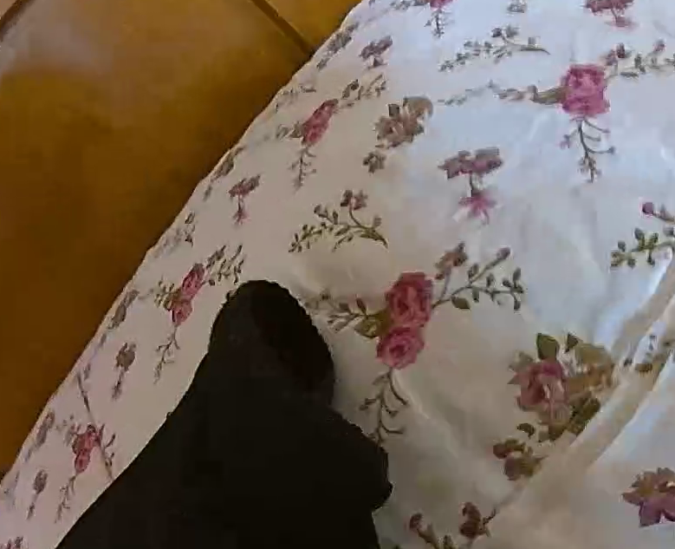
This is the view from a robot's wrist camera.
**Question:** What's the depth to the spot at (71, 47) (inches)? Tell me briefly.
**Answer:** That's 10.8 inches.

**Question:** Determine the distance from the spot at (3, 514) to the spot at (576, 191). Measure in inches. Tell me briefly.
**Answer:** Best guess: 13.3 inches.

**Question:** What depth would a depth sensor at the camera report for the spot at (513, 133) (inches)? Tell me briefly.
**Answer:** Estimated at 6.7 inches.

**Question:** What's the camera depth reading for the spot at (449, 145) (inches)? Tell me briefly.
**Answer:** Maybe 7.3 inches.

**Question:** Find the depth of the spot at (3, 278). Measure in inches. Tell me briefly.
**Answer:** It's 11.6 inches away.

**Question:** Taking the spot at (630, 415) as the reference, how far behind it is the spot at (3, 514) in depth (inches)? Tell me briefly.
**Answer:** It's 6.0 inches deeper.

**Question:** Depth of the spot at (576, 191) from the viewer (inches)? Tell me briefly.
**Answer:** The camera is 5.6 inches from the spot at (576, 191).

